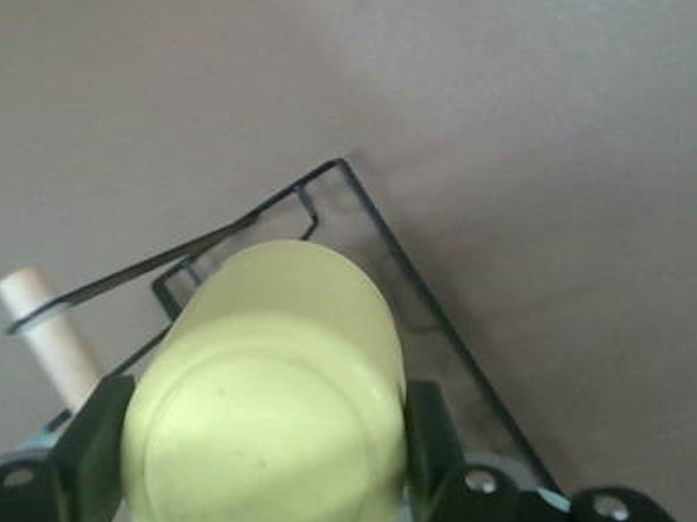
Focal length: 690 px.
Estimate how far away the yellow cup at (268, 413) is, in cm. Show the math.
Physical span ≈ 5.5 cm
Edge pixels: (127, 413), (403, 413)
Apparent span = 403 − 127 = 276 px
Distance = focal length × physical span ÷ apparent span = 690 × 5.5 ÷ 276 = 13.8 cm
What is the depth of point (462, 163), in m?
0.34
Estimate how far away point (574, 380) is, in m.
0.34
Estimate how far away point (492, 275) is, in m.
0.34
